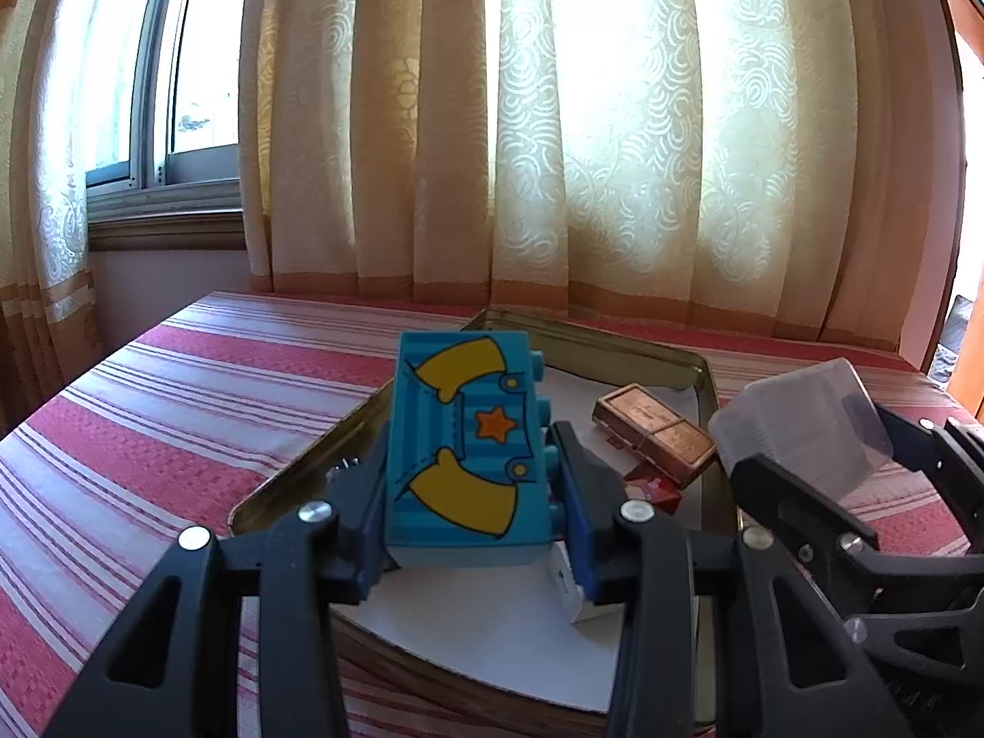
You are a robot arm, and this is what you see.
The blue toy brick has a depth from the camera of 8.8cm.
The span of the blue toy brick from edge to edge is 3.7cm.
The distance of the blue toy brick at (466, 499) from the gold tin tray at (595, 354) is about 27.3cm.
